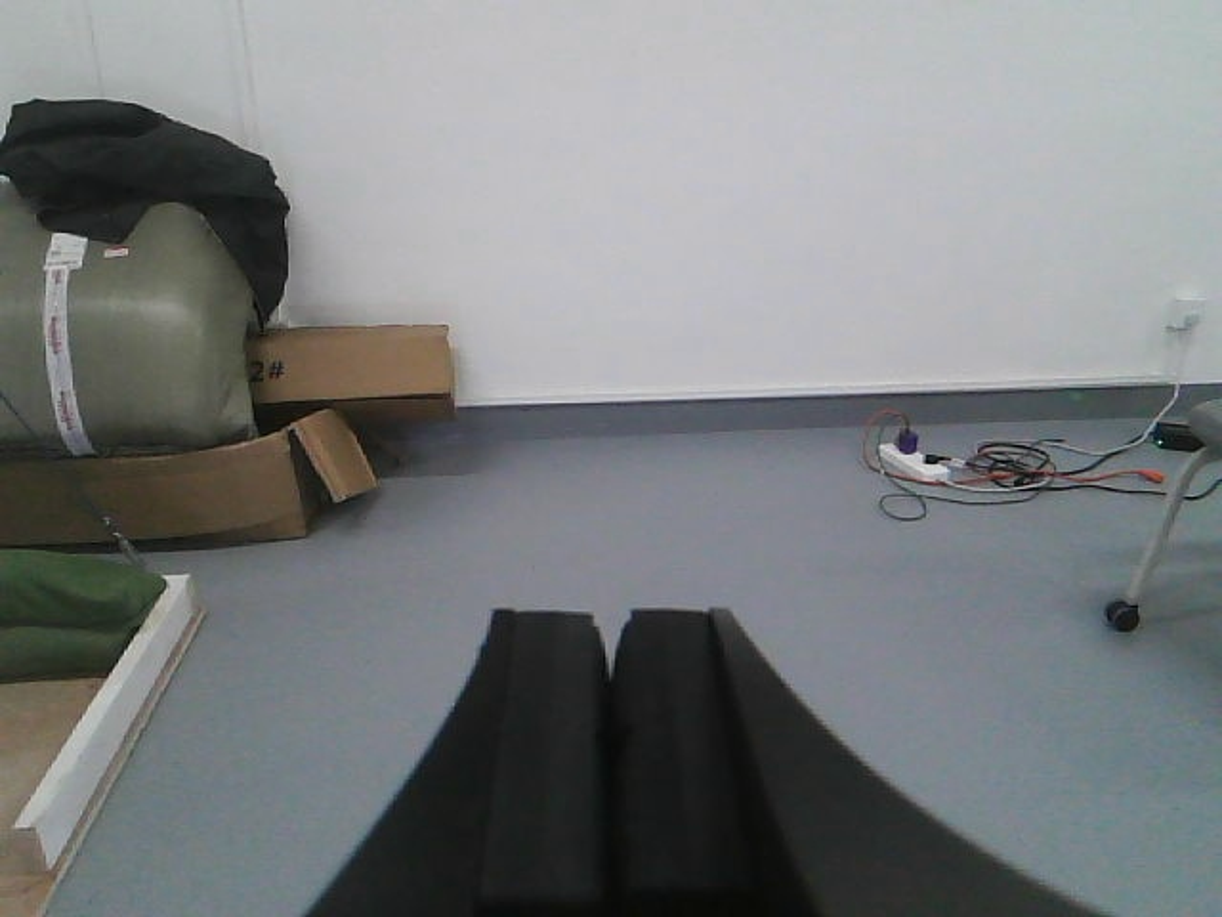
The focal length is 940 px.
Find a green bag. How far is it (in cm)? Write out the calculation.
Pixel: (73, 612)
Edges: (83, 556), (83, 675)
Apparent size = 675 - 556 = 119 px
Real size ~ 19.7 cm
Distance from the camera = focal length * real size / apparent size = 940 * 19.7 / 119 = 155.6 cm
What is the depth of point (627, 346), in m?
2.569
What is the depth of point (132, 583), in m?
1.621
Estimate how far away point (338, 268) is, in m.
2.434
